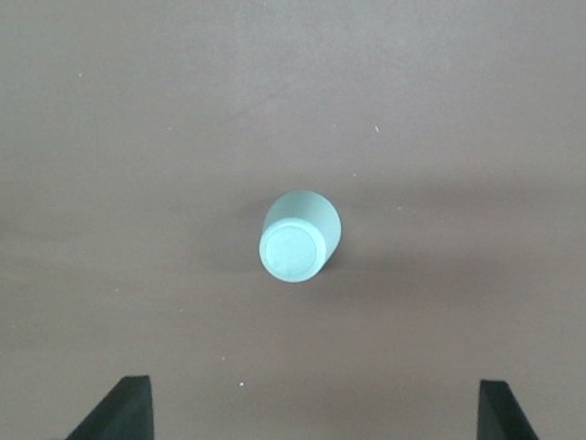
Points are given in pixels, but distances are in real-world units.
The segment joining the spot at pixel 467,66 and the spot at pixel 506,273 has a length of 8 inches.
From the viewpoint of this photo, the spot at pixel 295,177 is 21 inches away.
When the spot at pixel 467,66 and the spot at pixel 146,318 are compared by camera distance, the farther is the spot at pixel 146,318.
